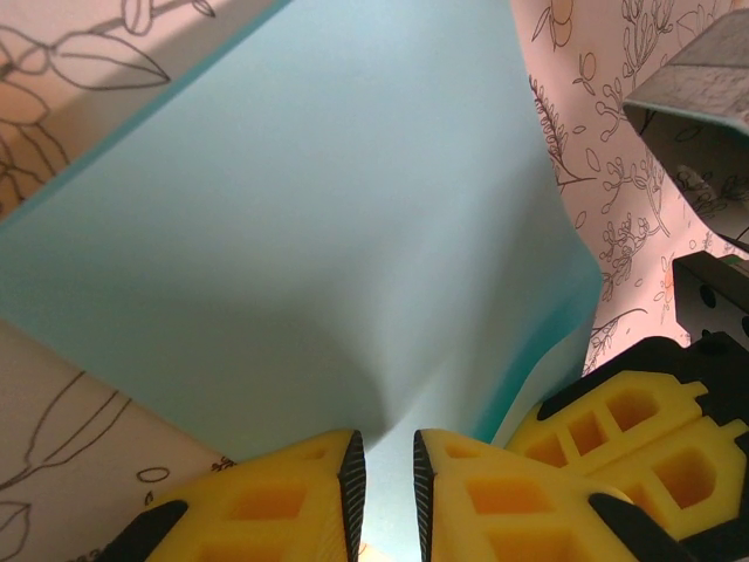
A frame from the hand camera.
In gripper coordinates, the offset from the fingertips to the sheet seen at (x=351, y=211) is 0.01 m left, 0.05 m up and 0.01 m forward.
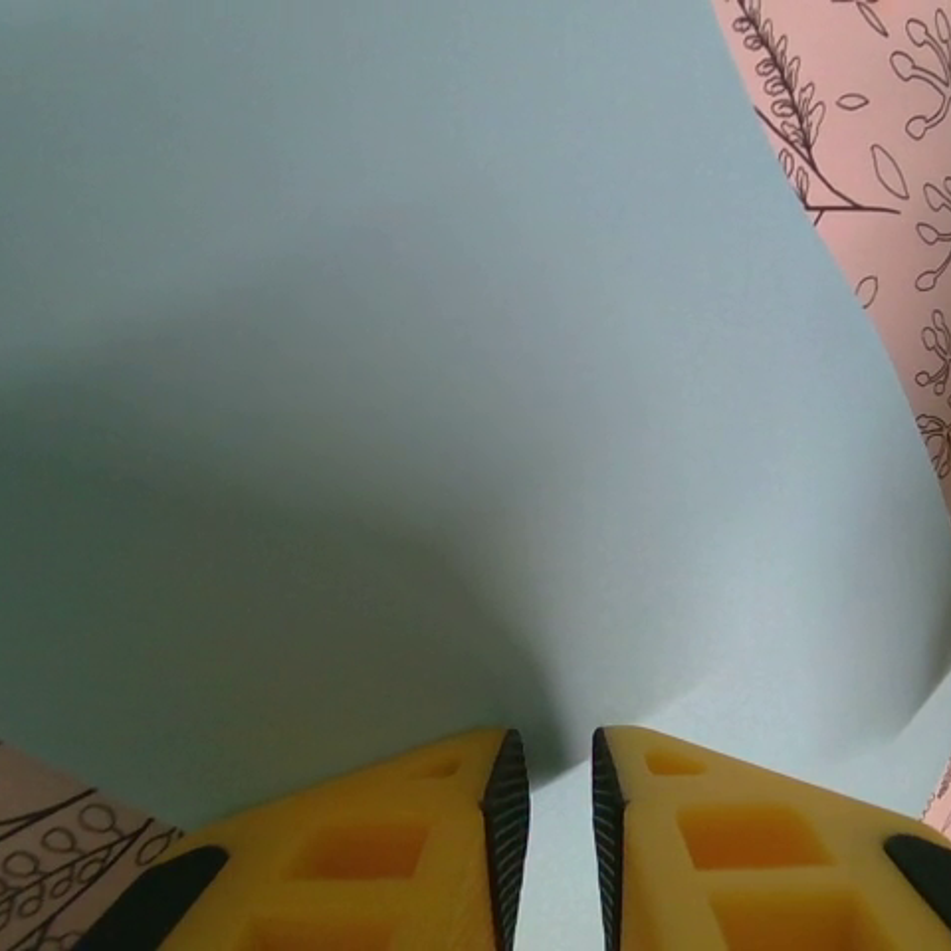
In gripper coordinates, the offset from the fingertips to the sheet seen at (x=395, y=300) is 0.02 m left, 0.05 m up and 0.00 m forward.
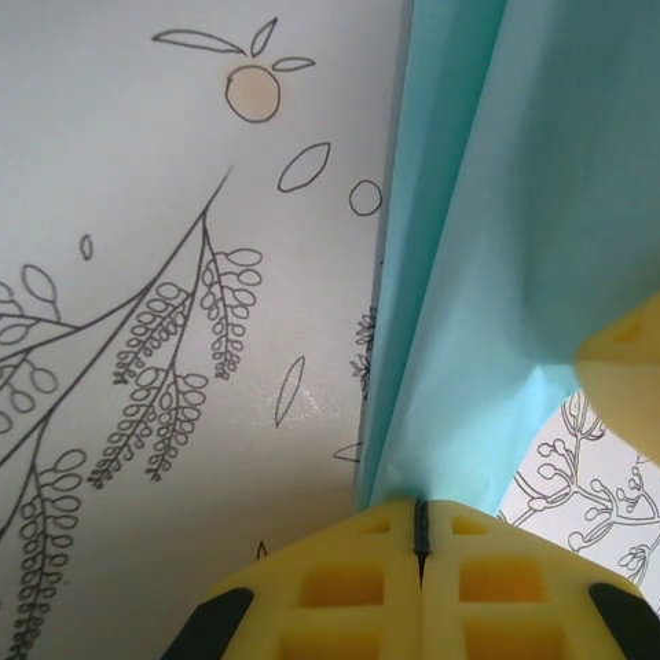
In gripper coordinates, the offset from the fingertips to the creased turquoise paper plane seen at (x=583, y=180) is 0.03 m right, 0.06 m up and 0.02 m forward.
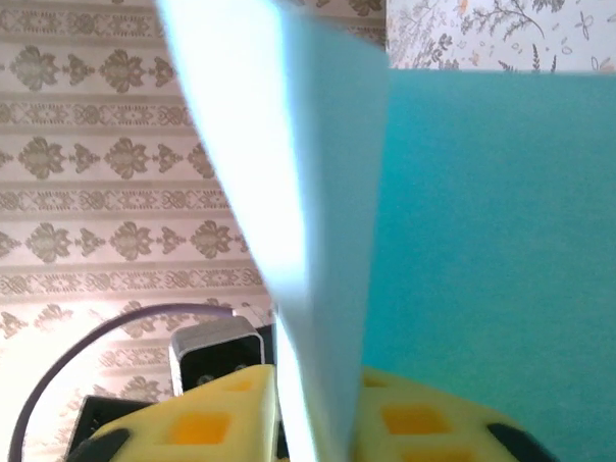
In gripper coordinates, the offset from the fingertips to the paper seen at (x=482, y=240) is 0.06 m right, 0.01 m up and 0.06 m forward.
